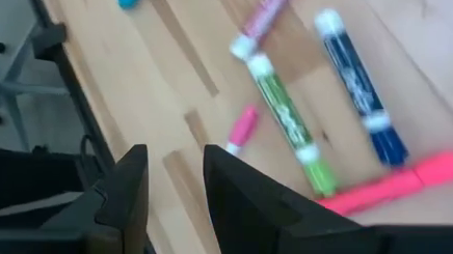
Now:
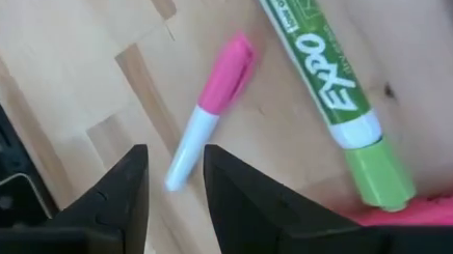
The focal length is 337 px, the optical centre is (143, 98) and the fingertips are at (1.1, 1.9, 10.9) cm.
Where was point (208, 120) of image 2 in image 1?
[234, 149]
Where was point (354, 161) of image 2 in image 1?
[308, 170]
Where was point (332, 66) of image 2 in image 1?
[292, 119]
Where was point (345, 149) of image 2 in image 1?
[303, 164]
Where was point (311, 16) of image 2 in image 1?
[282, 97]
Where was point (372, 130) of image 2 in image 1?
[316, 154]
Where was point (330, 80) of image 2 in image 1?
[292, 126]
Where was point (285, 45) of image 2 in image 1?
[271, 111]
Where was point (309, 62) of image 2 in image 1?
[282, 118]
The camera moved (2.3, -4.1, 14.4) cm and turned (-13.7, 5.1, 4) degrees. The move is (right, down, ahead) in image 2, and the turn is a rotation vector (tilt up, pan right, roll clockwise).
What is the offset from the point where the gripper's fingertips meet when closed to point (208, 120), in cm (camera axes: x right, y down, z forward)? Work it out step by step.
In image 1: (234, 149)
Lens distortion: small
With the camera's turn undone = (234, 149) rotated by (13.7, -5.1, -4) degrees = (202, 62)
Disparity in y = 62 - 120 = -58 px
Pixels from centre = 62 - 98 = -36 px
Depth = (focal length · move down - pixels from centre · move ahead) / disparity = (337 · (-4.1) - (-36) · 14.4) / (-58) = (-1381.7 - (-518.4)) / (-58) = -863.3 / (-58) = 14.9 cm
Right of the camera = (x - centre x) · depth / focal length = (208 - 143) · 14.9 / 337 = 2.9 cm
Down from the camera = (y - centre y) · depth / focal length = (120 - 98) · 14.9 / 337 = 1.0 cm
Offset = (right, down, depth) - fingertips = (2.9, 1.0, 14.9) - (1.1, 1.9, 10.9) = (1.8, -0.9, 4.0) cm
Between the fingers? no
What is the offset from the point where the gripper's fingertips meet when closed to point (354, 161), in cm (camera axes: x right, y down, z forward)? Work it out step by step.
In image 1: (308, 170)
Lens distortion: small
With the camera's turn undone = (308, 170) rotated by (13.7, -5.1, -4) degrees = (271, 77)
Disparity in y = 77 - 161 = -84 px
Pixels from centre = 77 - 98 = -21 px
Depth = (focal length · move down - pixels from centre · move ahead) / disparity = (337 · (-4.1) - (-21) · 14.4) / (-84) = (-1381.7 - (-302.4)) / (-84) = -1079.3 / (-84) = 12.8 cm
Right of the camera = (x - centre x) · depth / focal length = (354 - 143) · 12.8 / 337 = 8.0 cm
Down from the camera = (y - centre y) · depth / focal length = (161 - 98) · 12.8 / 337 = 2.4 cm
Offset = (right, down, depth) - fingertips = (8.0, 2.4, 12.8) - (1.1, 1.9, 10.9) = (6.9, 0.5, 1.9) cm
Between the fingers? no
